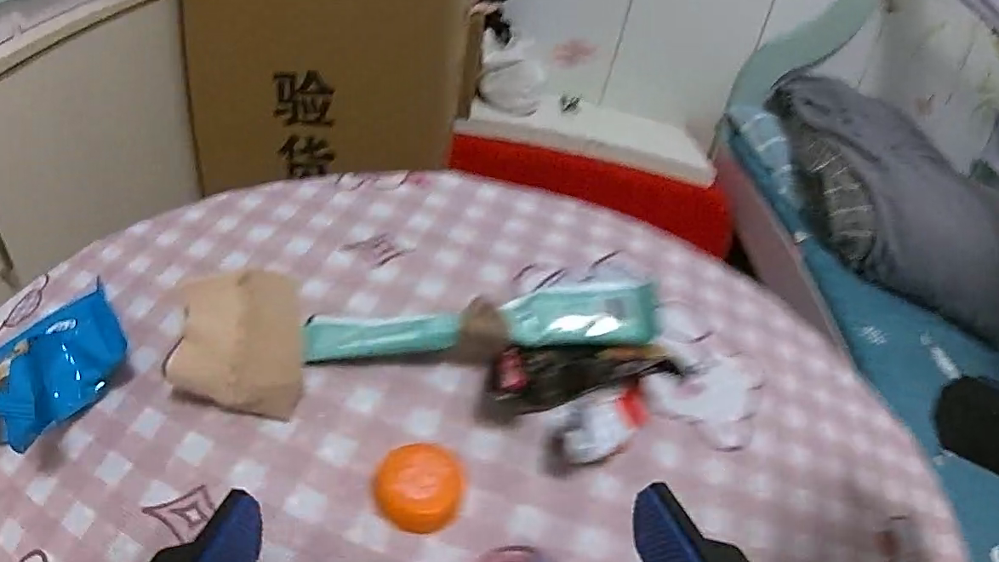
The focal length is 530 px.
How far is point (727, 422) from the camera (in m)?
0.213
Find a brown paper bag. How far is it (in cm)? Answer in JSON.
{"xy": [242, 346], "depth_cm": 18.4}
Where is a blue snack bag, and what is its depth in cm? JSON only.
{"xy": [37, 372], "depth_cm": 15.4}
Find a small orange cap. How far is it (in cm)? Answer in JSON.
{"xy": [418, 487], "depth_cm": 16.6}
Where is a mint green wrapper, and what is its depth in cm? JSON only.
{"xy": [583, 316], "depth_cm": 20.8}
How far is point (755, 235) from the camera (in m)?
1.121
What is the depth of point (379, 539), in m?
0.165
